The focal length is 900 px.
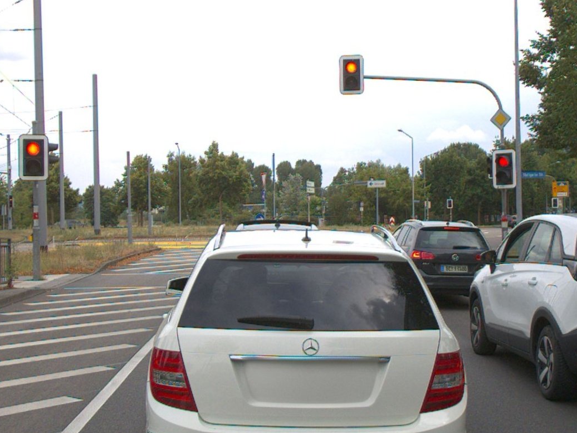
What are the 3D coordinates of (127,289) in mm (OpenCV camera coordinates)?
(-3318, 1434, 18563)

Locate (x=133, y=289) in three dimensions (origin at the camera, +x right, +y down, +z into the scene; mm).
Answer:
(-3210, 1443, 18661)

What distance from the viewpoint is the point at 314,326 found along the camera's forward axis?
4304 mm

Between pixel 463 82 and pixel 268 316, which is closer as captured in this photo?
pixel 268 316

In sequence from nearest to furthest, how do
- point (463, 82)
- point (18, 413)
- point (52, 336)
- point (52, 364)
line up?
point (18, 413)
point (52, 364)
point (52, 336)
point (463, 82)

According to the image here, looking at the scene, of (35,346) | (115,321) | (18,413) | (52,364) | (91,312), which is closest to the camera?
(18,413)

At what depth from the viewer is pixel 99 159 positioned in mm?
50337

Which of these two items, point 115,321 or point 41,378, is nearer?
point 41,378

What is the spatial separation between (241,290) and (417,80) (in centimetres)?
2065

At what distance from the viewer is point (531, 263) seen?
8.63m

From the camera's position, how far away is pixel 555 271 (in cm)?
799

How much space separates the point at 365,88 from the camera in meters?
24.1

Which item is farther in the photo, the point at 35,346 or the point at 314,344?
the point at 35,346

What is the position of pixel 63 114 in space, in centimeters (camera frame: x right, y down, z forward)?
(-1675, -722, 6705)

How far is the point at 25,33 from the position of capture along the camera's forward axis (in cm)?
2996

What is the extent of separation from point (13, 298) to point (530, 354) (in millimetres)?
9986

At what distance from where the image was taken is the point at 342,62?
24.1 m

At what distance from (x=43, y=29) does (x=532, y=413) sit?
85.3ft

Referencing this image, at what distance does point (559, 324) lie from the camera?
301 inches

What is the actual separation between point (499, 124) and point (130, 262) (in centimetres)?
1159

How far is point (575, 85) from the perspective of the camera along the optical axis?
16445 mm

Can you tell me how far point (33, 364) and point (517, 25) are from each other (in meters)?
24.7

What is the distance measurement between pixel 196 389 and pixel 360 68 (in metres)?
20.5
